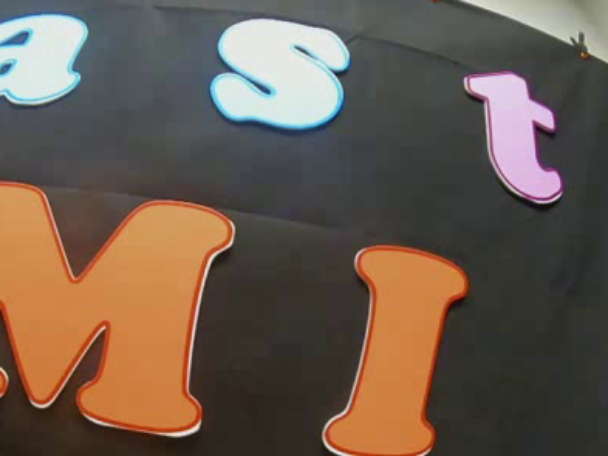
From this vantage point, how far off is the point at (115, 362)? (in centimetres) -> 50.4 centimetres
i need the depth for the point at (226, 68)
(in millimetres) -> 695 millimetres
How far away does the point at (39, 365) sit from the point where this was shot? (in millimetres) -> 481 millimetres
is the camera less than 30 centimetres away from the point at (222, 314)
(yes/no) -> no
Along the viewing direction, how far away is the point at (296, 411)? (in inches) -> 21.4 inches
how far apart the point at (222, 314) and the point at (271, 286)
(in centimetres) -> 7.1 centimetres
